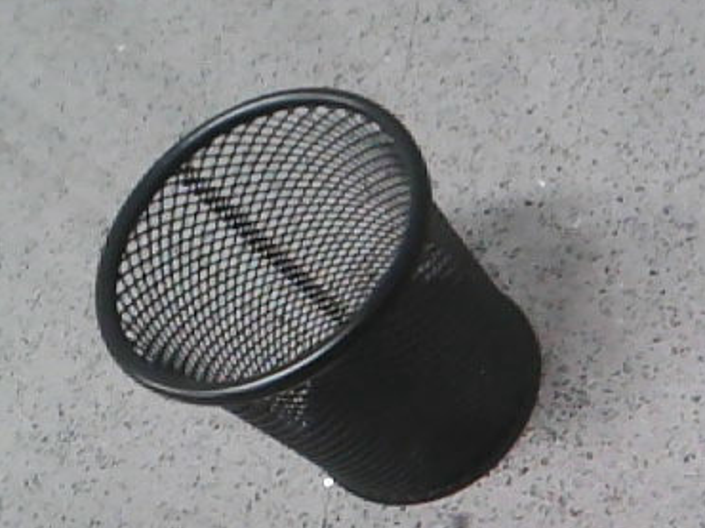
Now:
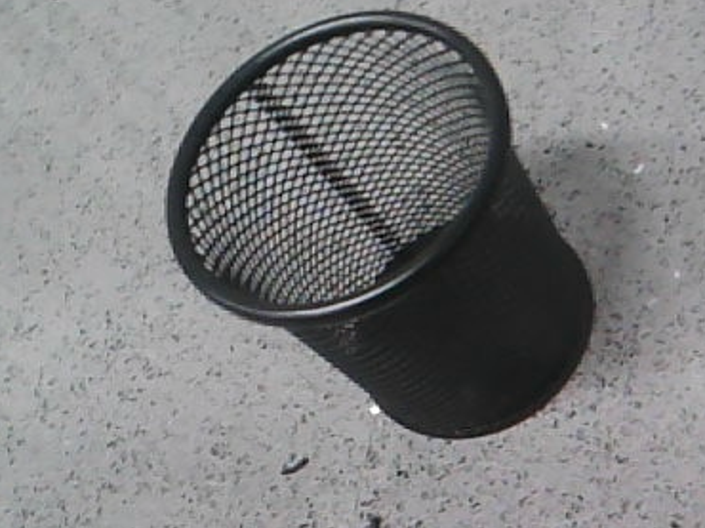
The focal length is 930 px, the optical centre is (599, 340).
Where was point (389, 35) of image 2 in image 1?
[312, 111]
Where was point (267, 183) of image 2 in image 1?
[202, 264]
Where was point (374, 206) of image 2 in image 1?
[315, 279]
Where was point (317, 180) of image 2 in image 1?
[253, 257]
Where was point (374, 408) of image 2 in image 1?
[327, 481]
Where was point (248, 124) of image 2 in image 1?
[178, 208]
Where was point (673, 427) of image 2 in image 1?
[625, 475]
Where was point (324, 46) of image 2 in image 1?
[249, 126]
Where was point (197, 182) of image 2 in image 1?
[126, 268]
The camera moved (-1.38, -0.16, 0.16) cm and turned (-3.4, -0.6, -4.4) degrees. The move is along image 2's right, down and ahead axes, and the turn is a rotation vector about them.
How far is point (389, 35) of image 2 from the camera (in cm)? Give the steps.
Match in image 1: (312, 111)
Lens distortion: small
Corrected for the turn = (312, 111) rotated by (3.4, 0.6, 4.4) degrees = (339, 31)
Disparity in x = 339 − 389 = -50 px
Pixels from centre = 339 − 599 = -260 px
Depth = (focal length × move right − pixels from centre × move ahead) ÷ disparity = (930 × (-1.38) − (-260) × 0.16) ÷ (-50) = (-1283.4 − (-41.6)) ÷ (-50) = -1241.8 ÷ (-50) = 24.8 cm
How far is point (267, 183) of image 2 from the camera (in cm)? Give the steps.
Match in image 1: (202, 264)
Lens distortion: small
Corrected for the turn = (202, 264) rotated by (3.4, 0.6, 4.4) degrees = (220, 179)
Disparity in x = 220 − 267 = -47 px
Pixels from centre = 220 − 599 = -379 px
Depth = (focal length × move right − pixels from centre × move ahead) ÷ disparity = (930 × (-1.38) − (-379) × 0.16) ÷ (-47) = (-1283.4 − (-60.64)) ÷ (-47) = -1222.76 ÷ (-47) = 26.0 cm
